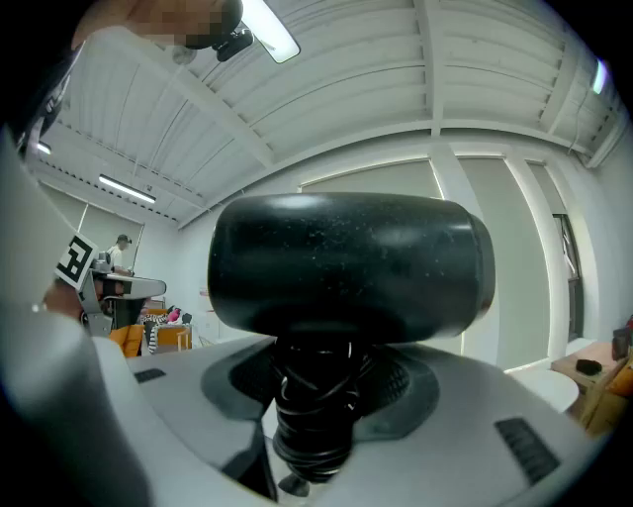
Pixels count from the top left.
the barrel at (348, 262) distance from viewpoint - 59 millimeters
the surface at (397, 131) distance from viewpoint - 1186 millimeters
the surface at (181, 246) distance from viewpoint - 3019 millimeters
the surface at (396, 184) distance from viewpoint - 1386 millimeters
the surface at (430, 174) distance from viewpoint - 1249 millimeters
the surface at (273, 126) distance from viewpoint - 1349 millimeters
